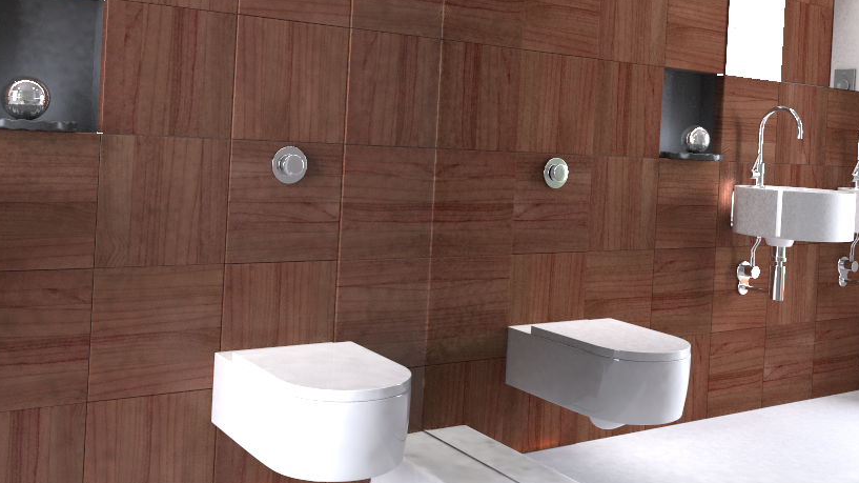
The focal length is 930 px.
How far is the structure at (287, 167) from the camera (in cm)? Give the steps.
Edge pixels: (289, 145), (289, 184)
True span ≈ 10.3 cm
Apparent span = 184 - 145 = 39 px
Distance = focal length * true span / apparent span = 930 * 10.3 / 39 = 245.6 cm
